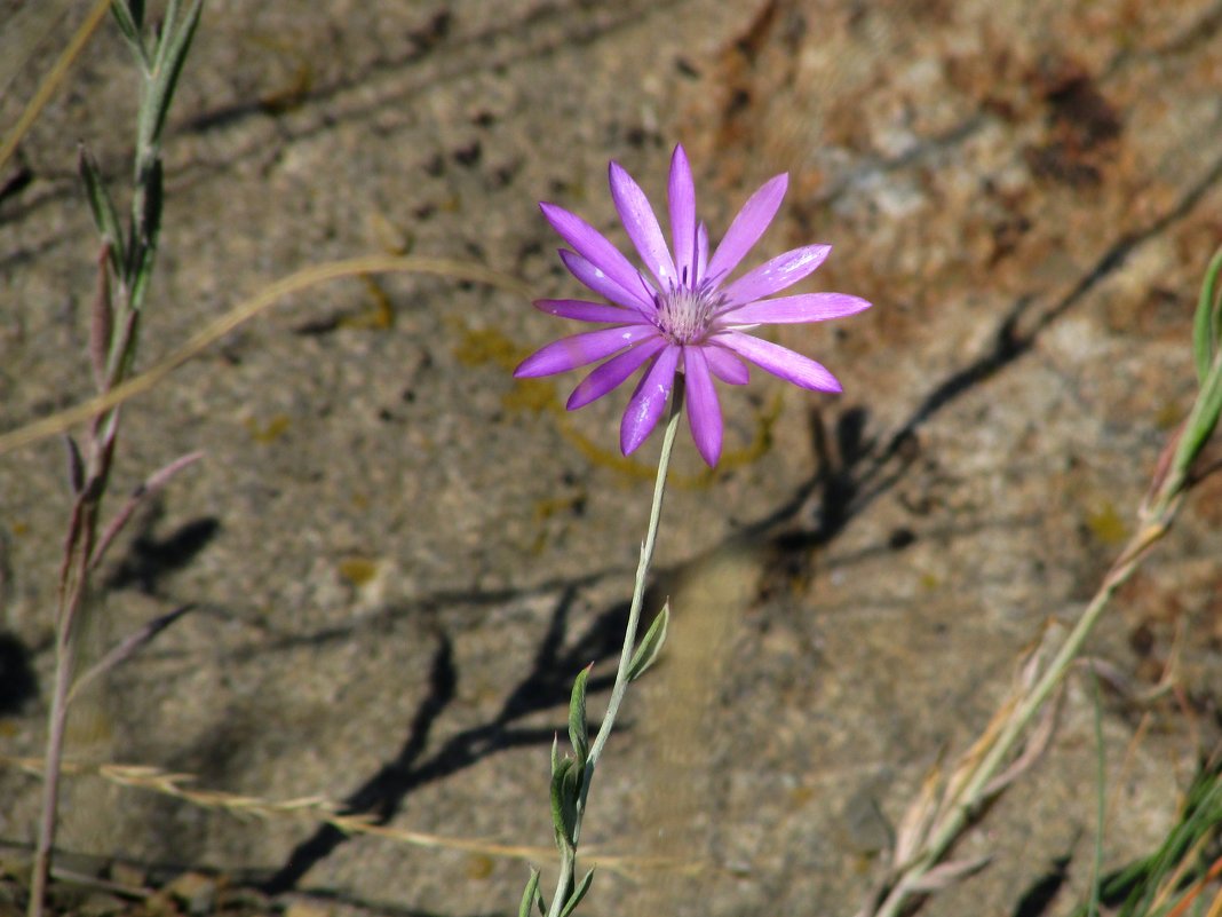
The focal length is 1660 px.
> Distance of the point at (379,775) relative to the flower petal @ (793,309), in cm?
around 12.0 cm
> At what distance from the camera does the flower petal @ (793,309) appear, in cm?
around 20.6 cm
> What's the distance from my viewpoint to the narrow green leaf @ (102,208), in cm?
around 22.2 cm
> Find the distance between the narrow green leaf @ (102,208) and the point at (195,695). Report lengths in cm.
around 9.1 cm
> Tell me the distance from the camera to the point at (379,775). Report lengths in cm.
around 28.0 cm
